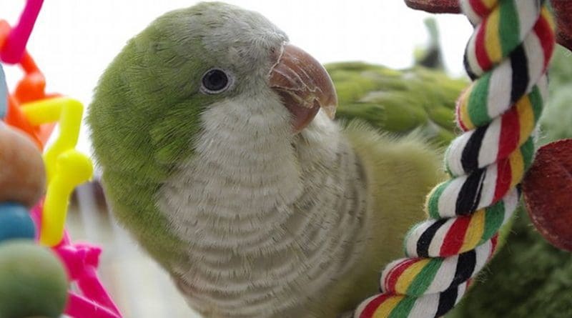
Lengthwise, the yellow plastic link @ (60, 161) comes in at around 4cm.
Measured from the camera, the yellow plastic link @ (60, 161) is 26cm away.
